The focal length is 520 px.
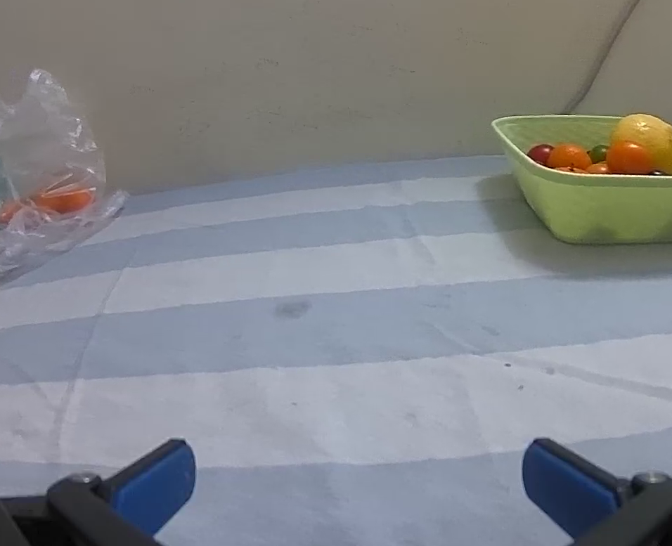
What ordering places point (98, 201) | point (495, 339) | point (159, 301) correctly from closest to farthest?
point (495, 339) → point (159, 301) → point (98, 201)

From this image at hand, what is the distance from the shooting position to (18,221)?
39.9 centimetres

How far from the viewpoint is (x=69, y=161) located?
0.465m

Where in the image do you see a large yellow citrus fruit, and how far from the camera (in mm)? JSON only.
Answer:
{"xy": [648, 139], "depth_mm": 352}

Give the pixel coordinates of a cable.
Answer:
(617,29)

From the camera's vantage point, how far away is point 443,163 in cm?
50.1

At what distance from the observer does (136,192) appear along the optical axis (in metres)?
0.537

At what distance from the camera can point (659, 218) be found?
0.297 meters

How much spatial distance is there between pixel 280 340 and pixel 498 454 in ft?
0.433

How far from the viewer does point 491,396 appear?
22.3 cm

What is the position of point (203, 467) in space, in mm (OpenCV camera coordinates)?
(-58, 83, 210)

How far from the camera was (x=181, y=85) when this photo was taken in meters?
0.483

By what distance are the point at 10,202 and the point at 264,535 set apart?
43.4cm

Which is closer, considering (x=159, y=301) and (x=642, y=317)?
(x=642, y=317)

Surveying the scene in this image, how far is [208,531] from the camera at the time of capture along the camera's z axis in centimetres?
18.2

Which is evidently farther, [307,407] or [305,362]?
[305,362]

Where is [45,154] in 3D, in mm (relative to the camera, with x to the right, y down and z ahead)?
(-290, -123, 456)

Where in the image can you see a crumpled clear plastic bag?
(3, 178)

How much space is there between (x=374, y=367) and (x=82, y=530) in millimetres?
190

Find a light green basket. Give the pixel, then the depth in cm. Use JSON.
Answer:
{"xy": [634, 216], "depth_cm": 29.8}

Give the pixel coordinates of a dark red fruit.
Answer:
[540, 153]

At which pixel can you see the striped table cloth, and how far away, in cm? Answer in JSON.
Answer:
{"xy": [354, 332], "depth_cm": 27.6}

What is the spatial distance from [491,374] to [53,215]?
0.418 m
